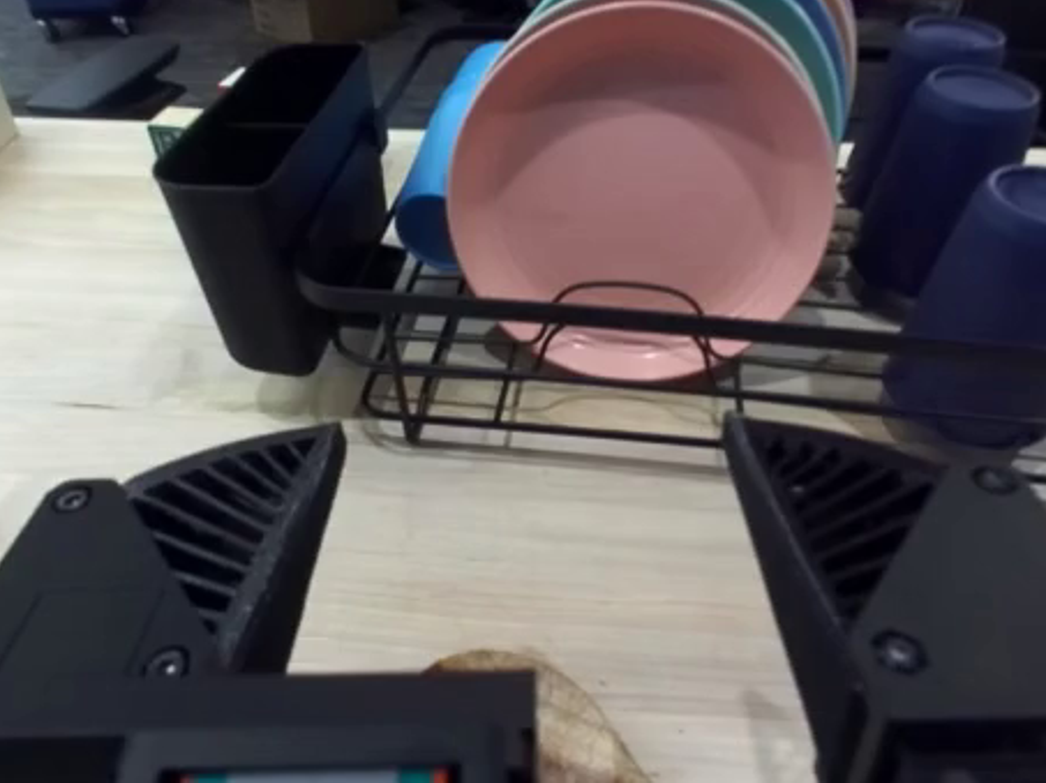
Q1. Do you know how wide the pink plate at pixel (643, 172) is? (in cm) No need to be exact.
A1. approx. 17 centimeters

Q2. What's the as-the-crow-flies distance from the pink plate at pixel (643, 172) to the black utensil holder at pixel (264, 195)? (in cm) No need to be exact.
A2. approx. 17 centimeters

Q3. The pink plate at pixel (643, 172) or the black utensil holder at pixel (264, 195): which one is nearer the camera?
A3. the black utensil holder

